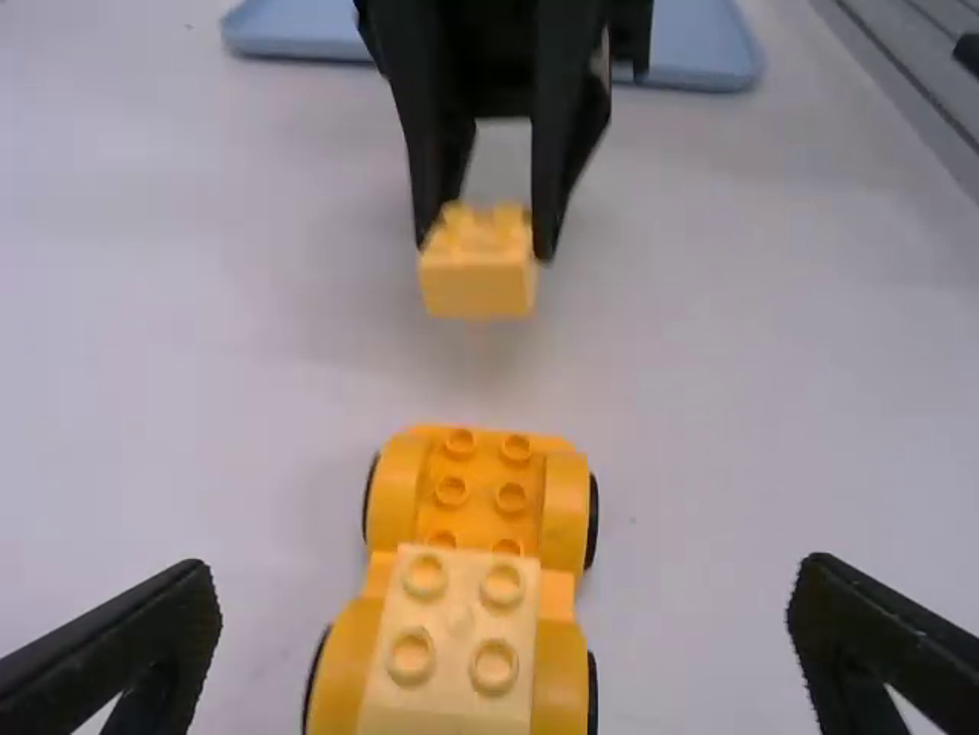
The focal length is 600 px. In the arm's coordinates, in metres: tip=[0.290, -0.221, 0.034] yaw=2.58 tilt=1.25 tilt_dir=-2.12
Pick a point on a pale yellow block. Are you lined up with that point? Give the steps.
Pale yellow block: at (456, 636)
Spot straight below the gripper: (509, 661)
Gap right in the image ≈ -0.011 m
Gap up in the image ≈ 0.005 m
Image right, in the arm's axes = (cos(yaw), sin(yaw)) = (cos(2.58), sin(2.58)) = (-0.846, 0.533)
Image up, in the arm's axes = (-sin(yaw), cos(yaw)) = (-0.533, -0.846)
Move = gap right * image right + gap up * image up = -0.011 * (-0.846, 0.533) + 0.005 * (-0.533, -0.846) = (0.007, -0.010) m
Target = tip + move = (0.290, -0.221) + (0.007, -0.010) = (0.297, -0.231) m
Length of the move = sqrt(0.007^2 + (-0.010)^2) = 0.012 m
Lined up (within 0.02 m)? 0.012 < 0.02, so yes
